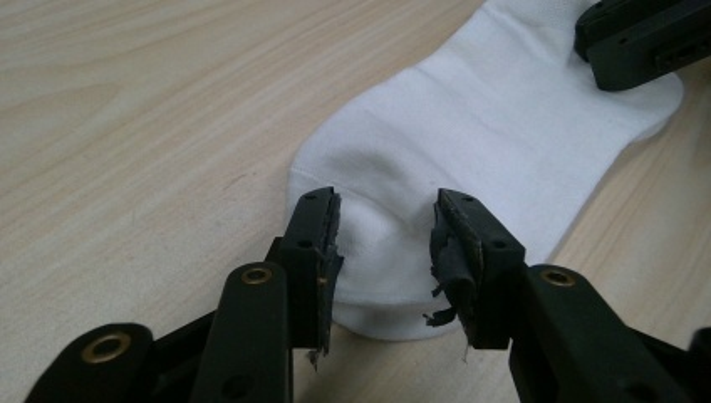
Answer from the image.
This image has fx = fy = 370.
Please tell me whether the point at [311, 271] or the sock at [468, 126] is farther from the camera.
the sock at [468, 126]
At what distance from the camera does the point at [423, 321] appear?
95 mm
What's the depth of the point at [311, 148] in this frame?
111 mm
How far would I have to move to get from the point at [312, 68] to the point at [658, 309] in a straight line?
153 mm
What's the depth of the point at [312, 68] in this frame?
150 mm
